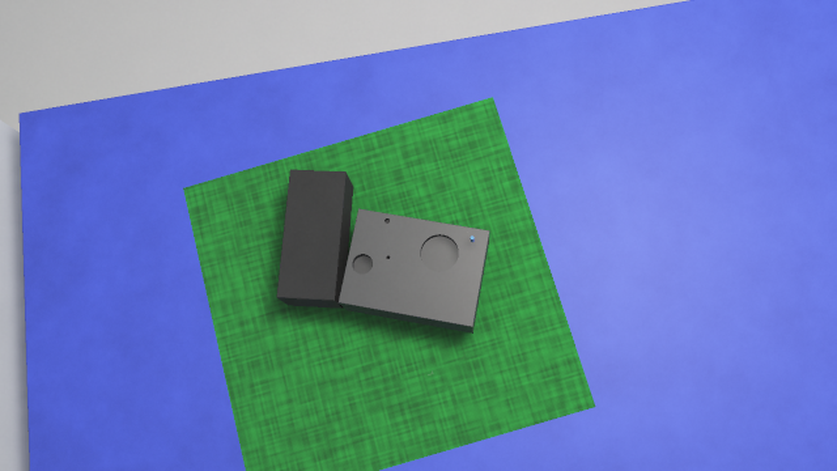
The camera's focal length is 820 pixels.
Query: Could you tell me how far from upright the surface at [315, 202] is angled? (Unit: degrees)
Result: 90°
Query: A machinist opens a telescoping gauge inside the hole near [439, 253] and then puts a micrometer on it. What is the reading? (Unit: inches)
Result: 1.6 in
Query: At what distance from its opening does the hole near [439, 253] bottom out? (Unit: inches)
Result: 0.3 in
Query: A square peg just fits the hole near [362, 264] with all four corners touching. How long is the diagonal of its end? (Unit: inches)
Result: 0.9 in
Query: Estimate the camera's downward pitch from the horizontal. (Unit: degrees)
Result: 76°
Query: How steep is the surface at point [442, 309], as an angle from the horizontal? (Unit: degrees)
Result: 0°
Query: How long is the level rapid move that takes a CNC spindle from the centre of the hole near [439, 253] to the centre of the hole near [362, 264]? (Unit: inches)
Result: 3.4 in
